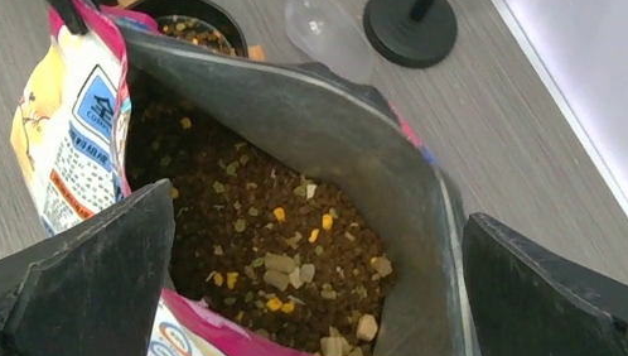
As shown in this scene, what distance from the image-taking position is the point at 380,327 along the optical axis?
0.368 m

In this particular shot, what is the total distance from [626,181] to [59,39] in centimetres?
59.4

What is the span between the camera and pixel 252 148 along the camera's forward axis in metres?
0.385

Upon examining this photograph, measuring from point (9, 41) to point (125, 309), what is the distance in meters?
0.490

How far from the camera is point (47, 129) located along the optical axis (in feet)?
0.954

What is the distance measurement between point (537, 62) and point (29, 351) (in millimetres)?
658

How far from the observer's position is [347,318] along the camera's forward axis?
14.48 inches

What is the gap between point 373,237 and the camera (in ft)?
1.245

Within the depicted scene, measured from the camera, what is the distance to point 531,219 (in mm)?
576

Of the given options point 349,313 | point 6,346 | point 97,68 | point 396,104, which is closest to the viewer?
point 6,346

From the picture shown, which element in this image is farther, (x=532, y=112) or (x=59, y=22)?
(x=532, y=112)

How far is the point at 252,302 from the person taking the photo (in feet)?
1.206

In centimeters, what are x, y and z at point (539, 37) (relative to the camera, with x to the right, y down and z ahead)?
(27.1, -16.9, 64.5)

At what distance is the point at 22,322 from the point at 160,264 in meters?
0.059

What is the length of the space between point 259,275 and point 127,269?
0.246 meters

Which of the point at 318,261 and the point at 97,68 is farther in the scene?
the point at 318,261

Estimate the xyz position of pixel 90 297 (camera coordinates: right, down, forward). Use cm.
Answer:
(-4.6, 2.5, 11.4)

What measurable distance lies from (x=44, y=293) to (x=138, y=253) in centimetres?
4.1

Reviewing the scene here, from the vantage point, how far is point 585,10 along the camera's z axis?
581mm

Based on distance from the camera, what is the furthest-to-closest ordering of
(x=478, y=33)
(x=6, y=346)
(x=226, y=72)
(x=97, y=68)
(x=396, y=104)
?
(x=478, y=33)
(x=396, y=104)
(x=226, y=72)
(x=97, y=68)
(x=6, y=346)

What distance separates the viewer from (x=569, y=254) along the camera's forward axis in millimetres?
573

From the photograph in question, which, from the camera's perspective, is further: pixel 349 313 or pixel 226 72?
pixel 349 313

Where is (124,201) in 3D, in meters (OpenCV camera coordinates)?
(-0.047, 0.006, 0.136)
